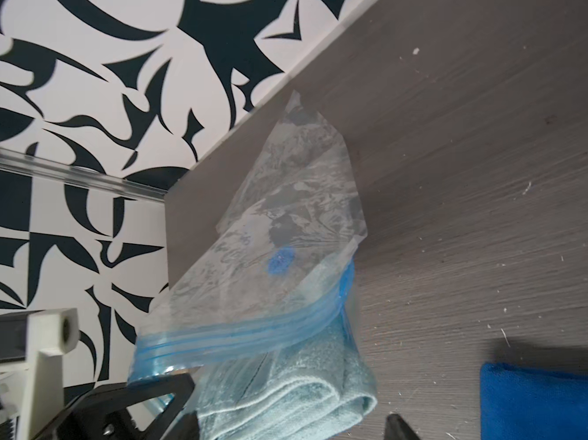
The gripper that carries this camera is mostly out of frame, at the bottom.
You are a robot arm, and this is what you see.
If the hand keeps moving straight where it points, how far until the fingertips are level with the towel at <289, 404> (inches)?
The towel at <289, 404> is 2.4 inches ahead.
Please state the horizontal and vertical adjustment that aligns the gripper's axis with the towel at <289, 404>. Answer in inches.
The gripper should go 0.3 inches left and 2.6 inches down.
